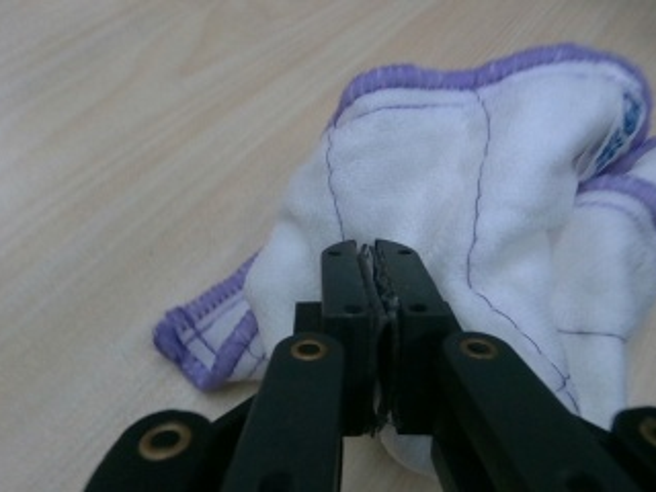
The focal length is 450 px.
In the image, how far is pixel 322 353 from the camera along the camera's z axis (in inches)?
2.76

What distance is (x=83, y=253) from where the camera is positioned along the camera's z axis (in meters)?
0.143

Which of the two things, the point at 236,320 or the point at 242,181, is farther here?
the point at 242,181

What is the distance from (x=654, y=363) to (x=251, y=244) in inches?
5.51

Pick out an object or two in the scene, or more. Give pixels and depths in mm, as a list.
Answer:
- white cloth [470,206]: 118 mm

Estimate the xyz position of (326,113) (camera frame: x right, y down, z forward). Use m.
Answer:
(0.000, -0.056, 0.189)

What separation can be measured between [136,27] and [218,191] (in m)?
0.104

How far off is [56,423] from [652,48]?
1.048 feet

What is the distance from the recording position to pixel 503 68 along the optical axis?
0.494 ft

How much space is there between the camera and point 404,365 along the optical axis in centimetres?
7.7

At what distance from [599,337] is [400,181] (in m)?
0.064

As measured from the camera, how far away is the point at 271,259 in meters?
0.123

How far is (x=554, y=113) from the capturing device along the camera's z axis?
129mm

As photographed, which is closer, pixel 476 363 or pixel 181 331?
pixel 476 363

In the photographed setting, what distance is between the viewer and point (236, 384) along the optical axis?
12.6 cm

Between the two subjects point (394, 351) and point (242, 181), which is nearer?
point (394, 351)

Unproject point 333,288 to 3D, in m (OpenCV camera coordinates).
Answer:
(0.001, 0.008, 0.086)

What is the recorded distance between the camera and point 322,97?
194mm
